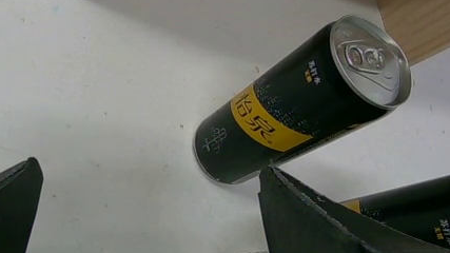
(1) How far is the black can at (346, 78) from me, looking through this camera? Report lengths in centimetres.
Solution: 20
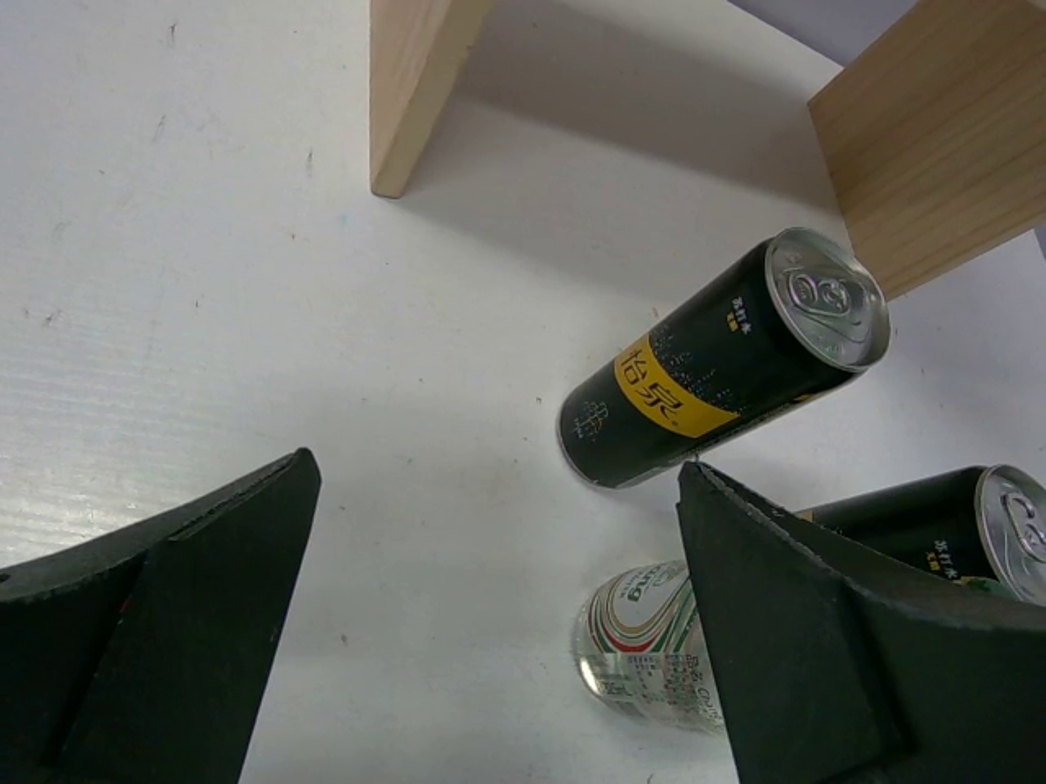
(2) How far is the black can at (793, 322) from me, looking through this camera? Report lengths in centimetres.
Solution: 20
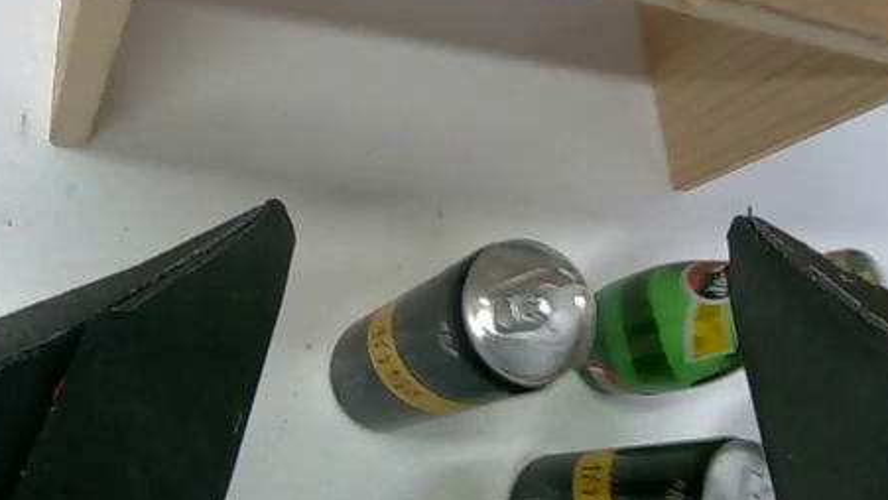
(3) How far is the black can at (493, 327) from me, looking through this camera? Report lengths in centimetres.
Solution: 27
